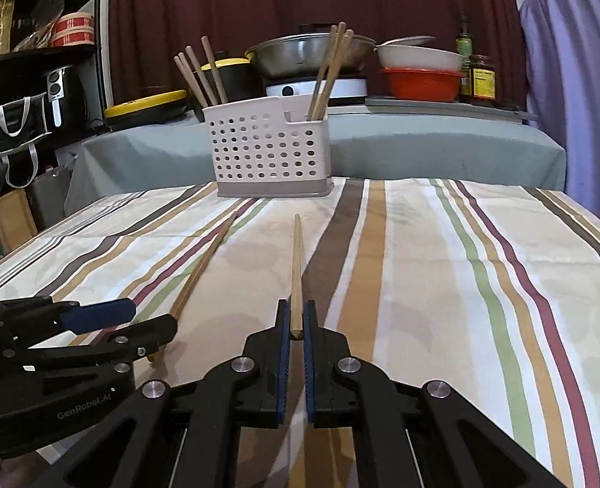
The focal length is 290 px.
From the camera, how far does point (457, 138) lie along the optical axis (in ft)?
1.458

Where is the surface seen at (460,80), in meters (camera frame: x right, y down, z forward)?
(0.385, -0.389, 0.523)

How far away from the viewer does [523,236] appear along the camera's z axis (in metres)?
0.241

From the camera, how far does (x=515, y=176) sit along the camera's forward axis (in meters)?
0.432

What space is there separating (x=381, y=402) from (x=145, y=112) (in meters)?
0.929

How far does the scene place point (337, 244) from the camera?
273mm

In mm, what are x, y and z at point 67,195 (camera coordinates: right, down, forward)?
(-851, -171, 779)

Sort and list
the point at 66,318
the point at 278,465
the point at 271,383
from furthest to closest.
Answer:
the point at 66,318
the point at 278,465
the point at 271,383

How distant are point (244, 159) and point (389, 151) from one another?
26.9cm

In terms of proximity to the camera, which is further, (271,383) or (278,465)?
(278,465)

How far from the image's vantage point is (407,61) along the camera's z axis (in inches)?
19.57

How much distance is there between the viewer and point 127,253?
294mm

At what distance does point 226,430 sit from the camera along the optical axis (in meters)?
0.053

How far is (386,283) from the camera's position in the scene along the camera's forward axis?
209 mm

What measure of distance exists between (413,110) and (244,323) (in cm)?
55.4

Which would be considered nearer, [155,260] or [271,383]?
[271,383]

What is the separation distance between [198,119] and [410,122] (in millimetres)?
583

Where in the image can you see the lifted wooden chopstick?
(296, 264)
